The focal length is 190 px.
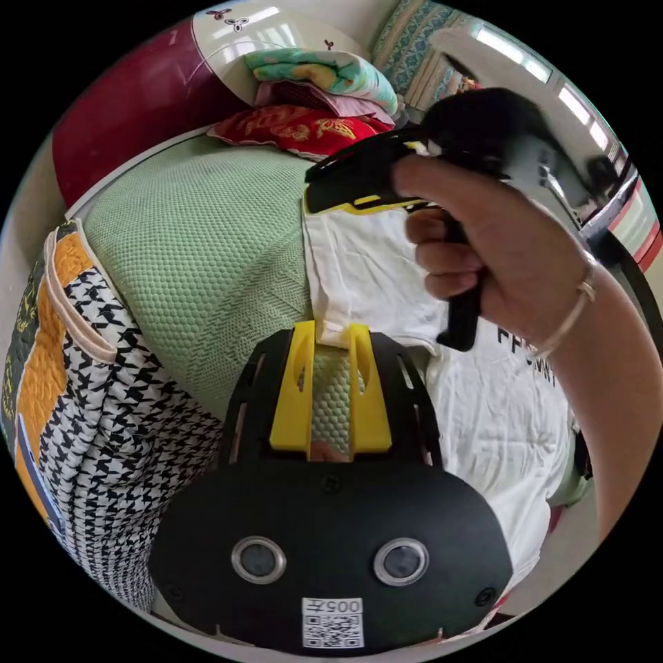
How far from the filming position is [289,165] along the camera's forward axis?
300 millimetres

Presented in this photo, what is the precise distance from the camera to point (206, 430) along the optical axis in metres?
0.307

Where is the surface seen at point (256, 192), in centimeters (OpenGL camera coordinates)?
(-11.8, 22.0, -23.5)

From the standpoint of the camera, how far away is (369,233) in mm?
255

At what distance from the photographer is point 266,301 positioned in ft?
0.581

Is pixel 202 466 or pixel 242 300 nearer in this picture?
pixel 242 300

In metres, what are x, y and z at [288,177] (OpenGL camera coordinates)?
(-0.081, 0.282, -0.273)

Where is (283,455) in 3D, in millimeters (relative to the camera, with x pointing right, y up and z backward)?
(-18, -42, -61)

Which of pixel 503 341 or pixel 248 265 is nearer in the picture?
pixel 248 265

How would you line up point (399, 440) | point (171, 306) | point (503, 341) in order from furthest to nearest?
point (503, 341), point (171, 306), point (399, 440)

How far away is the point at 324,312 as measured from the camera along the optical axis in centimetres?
18.9

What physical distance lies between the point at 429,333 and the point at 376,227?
17.4cm

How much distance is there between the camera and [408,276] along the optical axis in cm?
24.4

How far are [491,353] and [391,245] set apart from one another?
22.1 cm

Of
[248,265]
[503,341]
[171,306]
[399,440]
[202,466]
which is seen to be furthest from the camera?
[202,466]

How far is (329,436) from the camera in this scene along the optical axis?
6.53 inches

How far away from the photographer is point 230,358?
156 millimetres

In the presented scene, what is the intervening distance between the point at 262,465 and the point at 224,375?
129 mm

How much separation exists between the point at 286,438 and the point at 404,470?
42 mm

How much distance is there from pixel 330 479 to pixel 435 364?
19.8cm

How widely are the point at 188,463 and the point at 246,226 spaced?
1.453 ft

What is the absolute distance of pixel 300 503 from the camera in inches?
1.64

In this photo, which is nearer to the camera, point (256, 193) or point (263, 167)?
point (256, 193)
